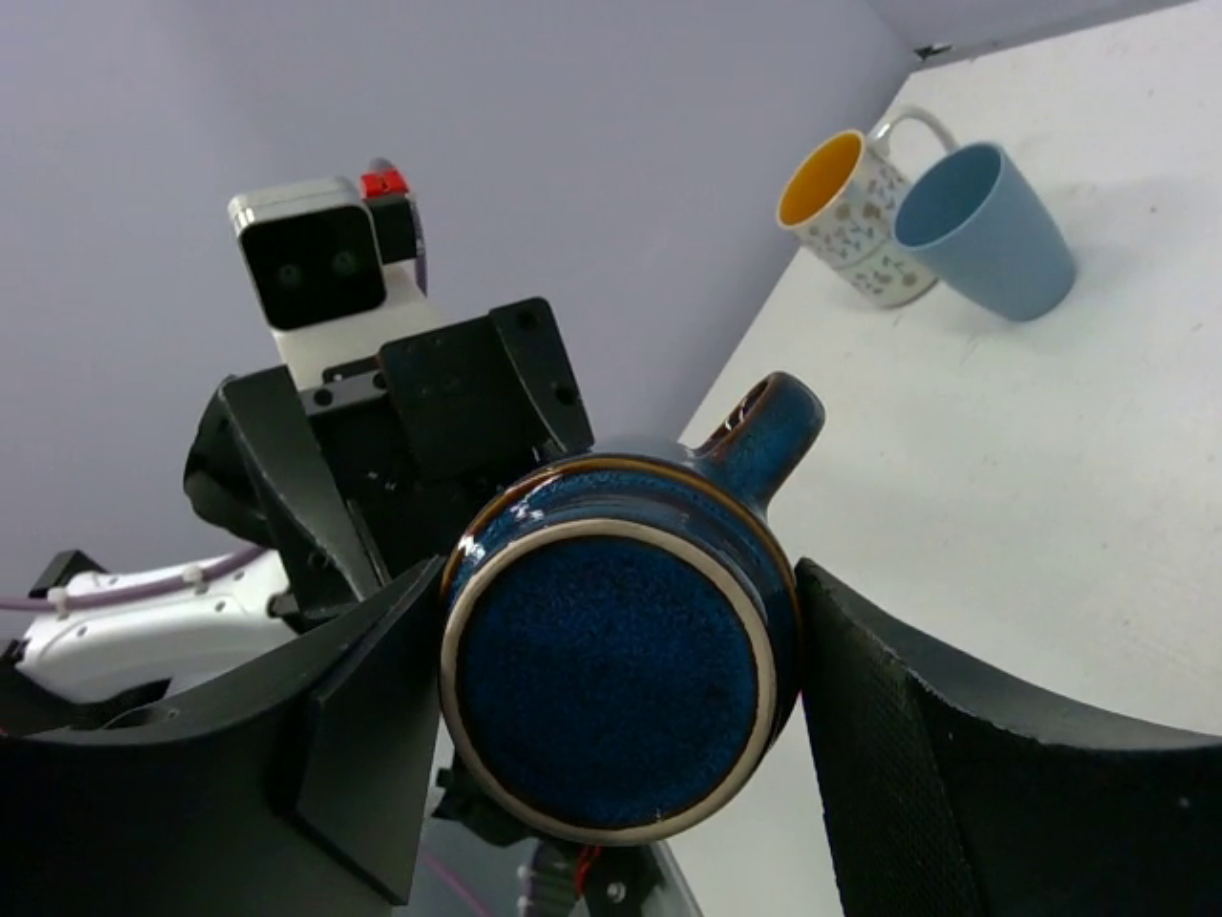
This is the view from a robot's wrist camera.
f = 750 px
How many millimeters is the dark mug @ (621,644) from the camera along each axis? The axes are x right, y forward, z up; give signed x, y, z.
(-1, 108, -25)
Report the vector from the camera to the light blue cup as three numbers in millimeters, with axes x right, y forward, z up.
(202, 431, 144)
